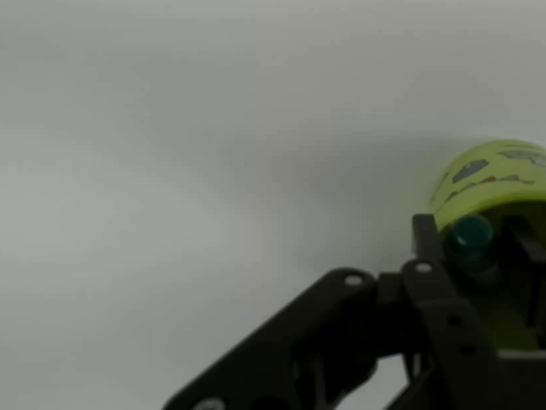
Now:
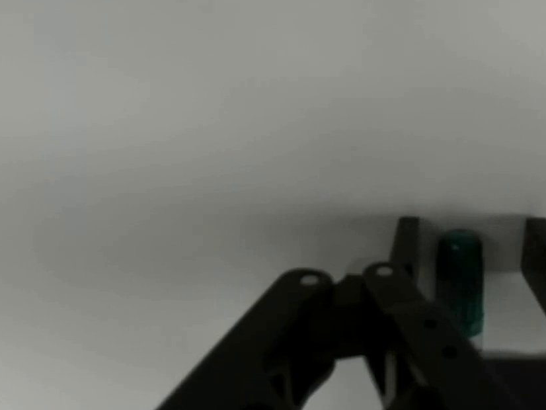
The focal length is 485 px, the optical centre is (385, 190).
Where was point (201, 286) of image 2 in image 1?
out of view
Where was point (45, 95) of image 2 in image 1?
out of view
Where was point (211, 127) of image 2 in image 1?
out of view
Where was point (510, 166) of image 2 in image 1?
out of view
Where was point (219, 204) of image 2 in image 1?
out of view
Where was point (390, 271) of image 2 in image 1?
on the gripper
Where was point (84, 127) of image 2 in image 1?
out of view
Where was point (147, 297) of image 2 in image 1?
out of view
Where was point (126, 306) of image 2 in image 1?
out of view
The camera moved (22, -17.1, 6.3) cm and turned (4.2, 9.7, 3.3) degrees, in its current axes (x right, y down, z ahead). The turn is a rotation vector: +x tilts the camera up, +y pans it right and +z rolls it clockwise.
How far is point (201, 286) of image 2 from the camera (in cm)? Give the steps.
Same point in image 1: out of view, so can't triangulate
Depth by eye ~ 16.5 cm
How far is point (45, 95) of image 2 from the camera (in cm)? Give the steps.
Same point in image 1: out of view, so can't triangulate
Depth by eye ~ 14.8 cm
